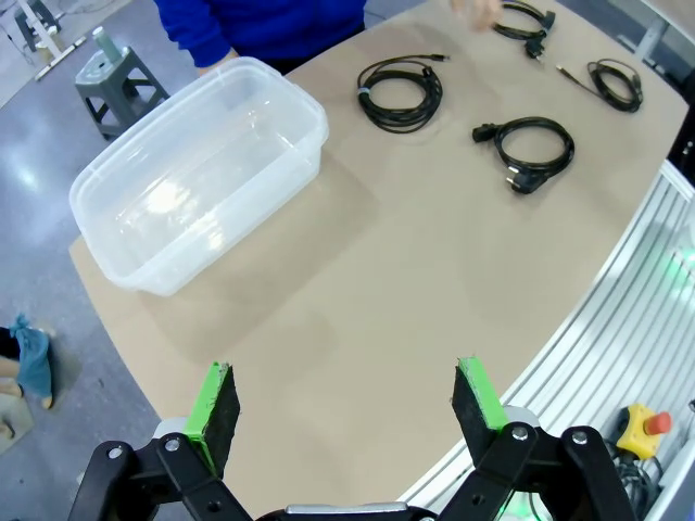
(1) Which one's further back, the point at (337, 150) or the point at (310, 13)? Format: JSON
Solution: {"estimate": "point at (310, 13)"}
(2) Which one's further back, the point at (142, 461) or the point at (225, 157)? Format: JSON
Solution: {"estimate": "point at (225, 157)"}
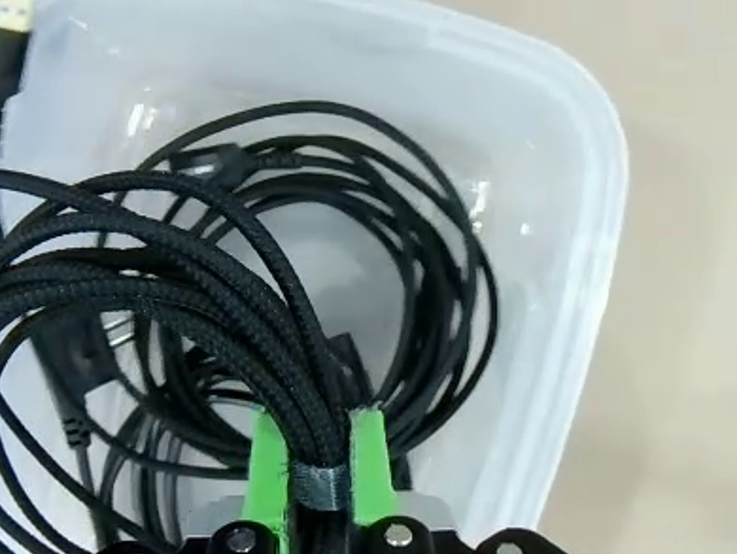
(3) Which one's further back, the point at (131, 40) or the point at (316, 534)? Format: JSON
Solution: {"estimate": "point at (131, 40)"}
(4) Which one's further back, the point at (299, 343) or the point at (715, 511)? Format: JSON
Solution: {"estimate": "point at (715, 511)"}
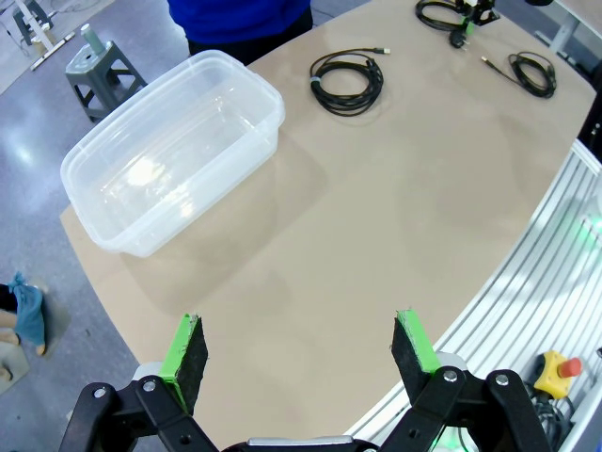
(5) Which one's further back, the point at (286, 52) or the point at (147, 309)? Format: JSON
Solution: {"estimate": "point at (286, 52)"}
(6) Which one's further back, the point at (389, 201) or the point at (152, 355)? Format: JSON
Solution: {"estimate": "point at (389, 201)"}
